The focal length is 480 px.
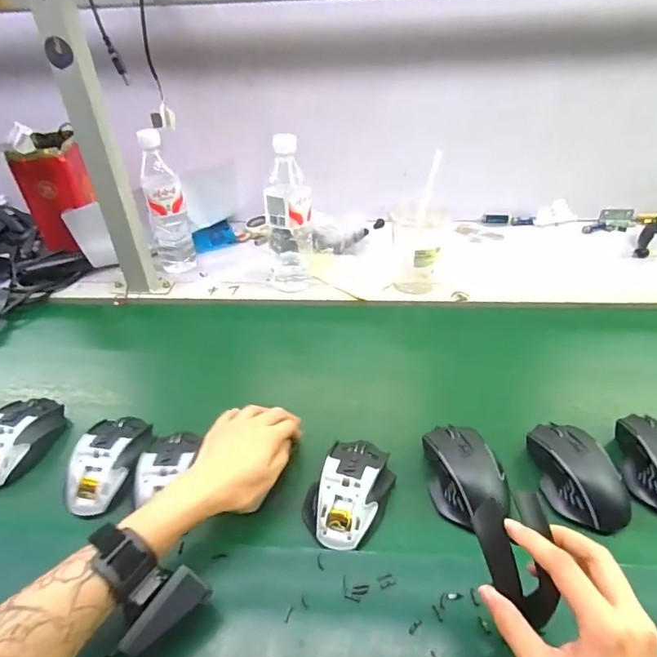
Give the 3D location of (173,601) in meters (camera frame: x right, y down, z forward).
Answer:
(-0.116, 0.205, 0.349)

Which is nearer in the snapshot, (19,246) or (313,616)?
(313,616)

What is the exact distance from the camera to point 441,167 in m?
0.919

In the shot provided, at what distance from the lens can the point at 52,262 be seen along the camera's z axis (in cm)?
77.1

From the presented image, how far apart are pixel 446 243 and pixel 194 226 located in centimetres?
46.1

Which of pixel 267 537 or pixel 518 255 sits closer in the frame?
pixel 267 537

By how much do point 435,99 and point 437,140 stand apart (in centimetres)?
6.8

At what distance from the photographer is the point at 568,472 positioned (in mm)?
453

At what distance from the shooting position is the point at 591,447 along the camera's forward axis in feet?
1.554

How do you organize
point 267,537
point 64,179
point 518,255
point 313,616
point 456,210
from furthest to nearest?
point 456,210 → point 518,255 → point 64,179 → point 267,537 → point 313,616

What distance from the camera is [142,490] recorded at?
453 mm

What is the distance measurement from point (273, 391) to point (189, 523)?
57.3cm

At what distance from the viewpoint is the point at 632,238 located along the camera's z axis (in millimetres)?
875

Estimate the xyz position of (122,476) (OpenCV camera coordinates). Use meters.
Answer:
(-0.209, 0.149, 0.474)

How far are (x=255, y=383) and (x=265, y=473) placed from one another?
515 millimetres

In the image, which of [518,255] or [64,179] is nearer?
[64,179]

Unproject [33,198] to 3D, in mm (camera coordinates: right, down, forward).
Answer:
(-486, -213, 783)

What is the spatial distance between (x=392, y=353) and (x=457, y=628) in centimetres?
60.0

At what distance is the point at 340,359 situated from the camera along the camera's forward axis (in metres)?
0.955

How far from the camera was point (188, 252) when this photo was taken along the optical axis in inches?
32.43

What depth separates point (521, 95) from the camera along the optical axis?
0.857 m

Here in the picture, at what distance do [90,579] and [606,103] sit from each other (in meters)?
1.007

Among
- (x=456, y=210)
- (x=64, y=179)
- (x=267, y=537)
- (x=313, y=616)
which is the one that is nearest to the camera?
(x=313, y=616)
